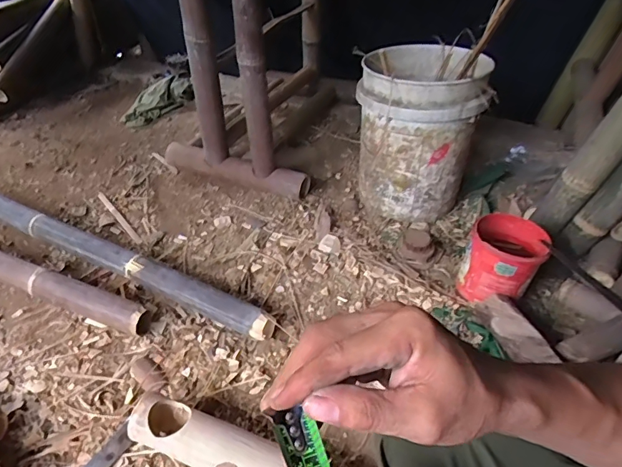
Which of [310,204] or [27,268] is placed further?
[310,204]

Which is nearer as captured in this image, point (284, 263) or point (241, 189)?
point (284, 263)

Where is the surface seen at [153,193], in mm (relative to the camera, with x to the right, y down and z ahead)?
(-484, -121, 1352)

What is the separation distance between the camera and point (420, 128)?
41.08 inches

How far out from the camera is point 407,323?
0.246m

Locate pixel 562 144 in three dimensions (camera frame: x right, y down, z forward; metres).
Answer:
(0.793, -0.282, 1.520)

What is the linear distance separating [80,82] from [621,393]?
2141mm

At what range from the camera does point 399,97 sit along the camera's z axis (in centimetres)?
101.4

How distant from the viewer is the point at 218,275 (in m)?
1.045

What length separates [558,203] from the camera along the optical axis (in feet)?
3.495

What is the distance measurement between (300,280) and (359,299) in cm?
14.4

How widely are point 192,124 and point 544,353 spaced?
1347 millimetres

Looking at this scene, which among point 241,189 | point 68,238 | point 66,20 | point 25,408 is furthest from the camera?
point 66,20

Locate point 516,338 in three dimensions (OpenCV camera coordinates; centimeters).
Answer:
(37.0, 19.0, 85.9)

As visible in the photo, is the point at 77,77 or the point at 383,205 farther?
the point at 77,77

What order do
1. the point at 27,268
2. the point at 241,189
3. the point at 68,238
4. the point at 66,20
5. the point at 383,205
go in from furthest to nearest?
the point at 66,20 > the point at 241,189 > the point at 383,205 > the point at 68,238 > the point at 27,268

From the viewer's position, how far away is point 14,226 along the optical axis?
1.147 m

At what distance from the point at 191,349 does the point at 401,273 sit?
0.485m

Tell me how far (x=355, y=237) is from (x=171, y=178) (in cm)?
66.7

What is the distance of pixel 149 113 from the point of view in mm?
1704

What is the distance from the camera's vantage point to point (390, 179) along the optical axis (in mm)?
1146

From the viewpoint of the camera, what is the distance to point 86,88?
6.305 ft

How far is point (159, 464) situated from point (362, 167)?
0.839 m
